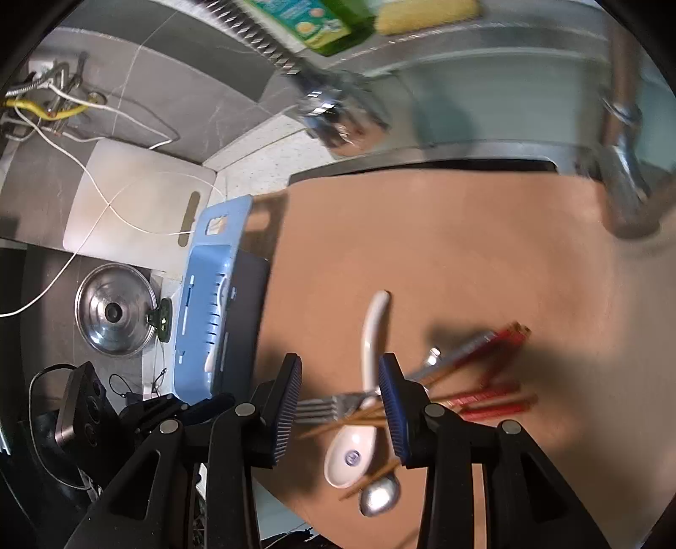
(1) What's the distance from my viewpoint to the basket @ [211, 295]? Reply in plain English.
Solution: From the viewpoint of this photo, the basket @ [211, 295] is 41.8 centimetres away.
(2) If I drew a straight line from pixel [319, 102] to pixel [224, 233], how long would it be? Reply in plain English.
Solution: The estimated distance from pixel [224, 233] to pixel [319, 102] is 23.3 centimetres.
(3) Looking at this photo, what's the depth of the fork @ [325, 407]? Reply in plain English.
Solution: The fork @ [325, 407] appears at a camera distance of 21.5 centimetres.
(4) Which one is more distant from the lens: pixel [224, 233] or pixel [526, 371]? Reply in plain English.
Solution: In terms of distance to the camera, between pixel [224, 233] and pixel [526, 371] the larger belongs to pixel [224, 233].
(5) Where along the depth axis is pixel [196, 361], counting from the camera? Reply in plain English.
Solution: Pixel [196, 361] appears at a camera distance of 40.6 centimetres.
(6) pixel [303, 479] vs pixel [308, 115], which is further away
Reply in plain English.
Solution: Of pixel [303, 479] and pixel [308, 115], the more remote from the camera is pixel [303, 479].
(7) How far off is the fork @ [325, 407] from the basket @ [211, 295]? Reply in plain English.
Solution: The basket @ [211, 295] and the fork @ [325, 407] sit about 31.0 centimetres from each other.
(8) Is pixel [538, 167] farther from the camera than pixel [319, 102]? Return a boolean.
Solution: true
